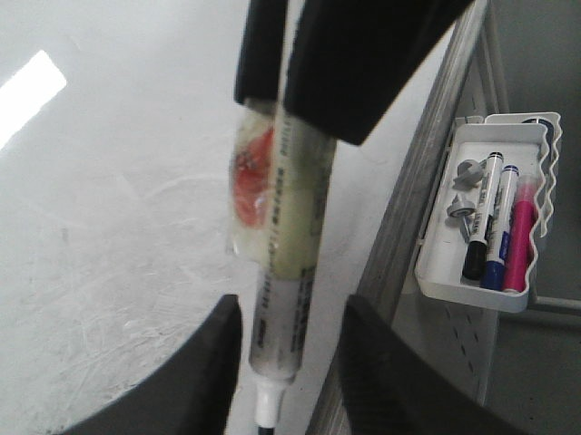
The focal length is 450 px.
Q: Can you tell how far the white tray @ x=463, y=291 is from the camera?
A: Approximately 365 mm.
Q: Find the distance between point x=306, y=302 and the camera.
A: Approximately 115 mm.
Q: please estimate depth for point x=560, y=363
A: Approximately 1004 mm.
